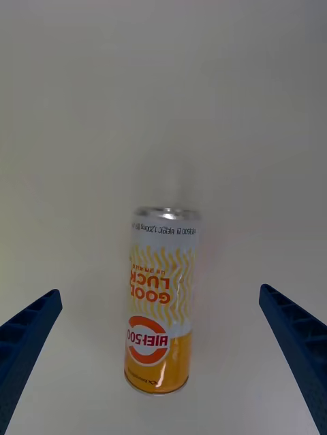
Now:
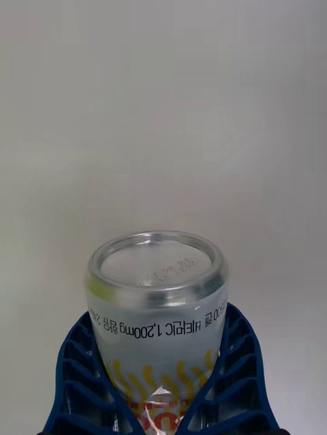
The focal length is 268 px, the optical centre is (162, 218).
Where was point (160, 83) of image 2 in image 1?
[166, 79]
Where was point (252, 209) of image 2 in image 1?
[246, 168]
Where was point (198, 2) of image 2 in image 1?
[190, 13]
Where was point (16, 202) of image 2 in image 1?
[76, 180]
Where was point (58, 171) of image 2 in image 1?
[100, 155]
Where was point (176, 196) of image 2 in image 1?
[184, 164]
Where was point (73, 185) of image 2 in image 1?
[110, 164]
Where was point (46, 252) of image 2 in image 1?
[95, 215]
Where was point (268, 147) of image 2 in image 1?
[255, 115]
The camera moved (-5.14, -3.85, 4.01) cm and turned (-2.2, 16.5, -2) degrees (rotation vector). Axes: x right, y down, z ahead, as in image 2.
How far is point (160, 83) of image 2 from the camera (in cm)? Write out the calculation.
Same point in image 1: (166, 79)
Lens distortion: small
With the camera's turn undone = (166, 79) rotated by (2.2, -16.5, 2) degrees = (92, 59)
Shift in x = 92 − 160 = -68 px
Pixels from centre = 92 − 162 = -70 px
Depth = (focal length × move right − pixels from centre × move ahead) / shift = (268 × (-5.14) − (-70) × 4.01) / (-68) = (-1377.52 − (-280.7)) / (-68) = -1096.82 / (-68) = 16.1 cm
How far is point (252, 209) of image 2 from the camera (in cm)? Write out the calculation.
Same point in image 1: (246, 168)
Lens distortion: small
With the camera's turn undone = (246, 168) rotated by (2.2, -16.5, 2) degrees = (168, 161)
Shift in x = 168 − 252 = -84 px
Pixels from centre = 168 − 162 = 6 px
Depth = (focal length × move right − pixels from centre × move ahead) / shift = (268 × (-5.14) − 6 × 4.01) / (-84) = (-1377.52 − 24.06) / (-84) = -1401.58 / (-84) = 16.7 cm
